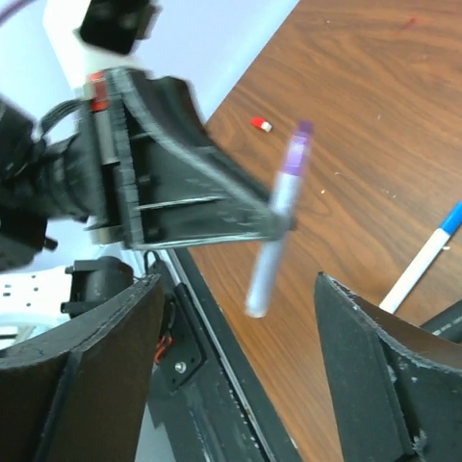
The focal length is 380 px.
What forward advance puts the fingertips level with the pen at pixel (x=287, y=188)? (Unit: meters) 0.052 m along the approach axis.
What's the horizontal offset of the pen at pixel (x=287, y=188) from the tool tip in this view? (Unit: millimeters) 24 mm right, more or less.
